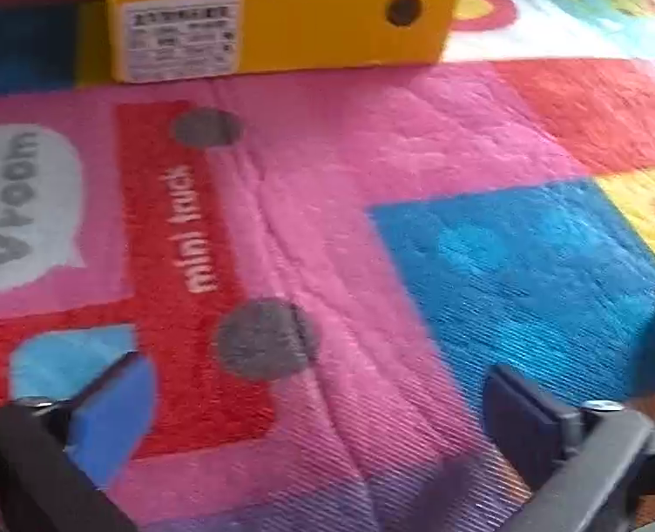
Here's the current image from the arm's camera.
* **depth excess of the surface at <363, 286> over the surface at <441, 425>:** 3.3 centimeters
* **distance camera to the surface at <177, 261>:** 20.2 centimeters
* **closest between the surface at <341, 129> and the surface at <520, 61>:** the surface at <341, 129>
